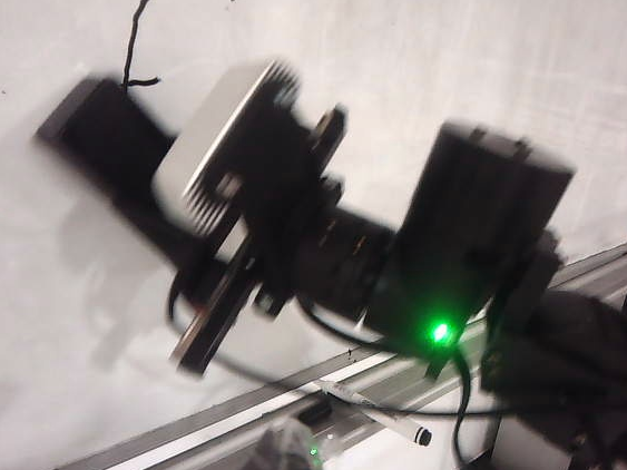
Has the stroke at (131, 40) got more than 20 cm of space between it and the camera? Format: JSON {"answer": true}
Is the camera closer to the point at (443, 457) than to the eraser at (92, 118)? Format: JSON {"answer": false}
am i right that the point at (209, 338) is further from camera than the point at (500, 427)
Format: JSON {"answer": false}
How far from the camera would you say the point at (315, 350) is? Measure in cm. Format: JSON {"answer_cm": 50.2}
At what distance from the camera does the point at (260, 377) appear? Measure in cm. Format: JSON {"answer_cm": 46.7}
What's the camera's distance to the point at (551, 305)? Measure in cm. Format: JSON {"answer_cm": 23.4}
